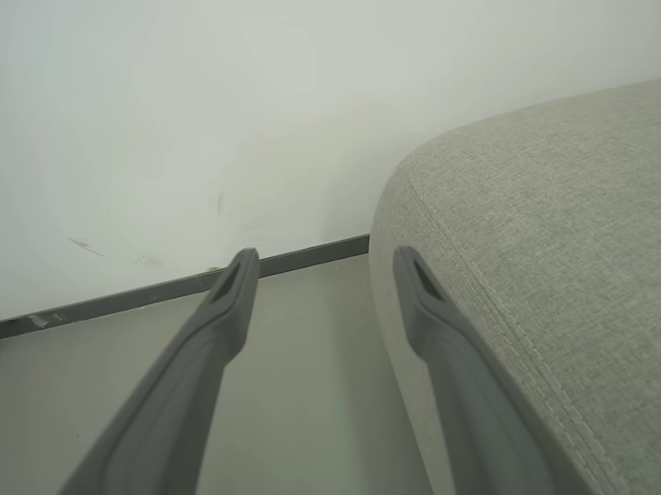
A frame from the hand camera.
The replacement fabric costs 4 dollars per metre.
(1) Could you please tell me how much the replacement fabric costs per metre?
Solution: 4 dollars
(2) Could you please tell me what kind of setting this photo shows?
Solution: Indoors, beside a wall
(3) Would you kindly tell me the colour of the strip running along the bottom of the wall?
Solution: The strip along the bottom of the wall is dark grey.
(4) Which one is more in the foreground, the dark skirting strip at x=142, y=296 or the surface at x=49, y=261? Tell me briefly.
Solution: The surface at x=49, y=261 is in front.
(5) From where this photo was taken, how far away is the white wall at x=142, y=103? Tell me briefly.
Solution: Around 450 millimetres.
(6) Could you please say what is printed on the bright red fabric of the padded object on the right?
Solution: The fabric on the padded object is actually a plain greyish beige rather than bright red, and no print is visible on it.
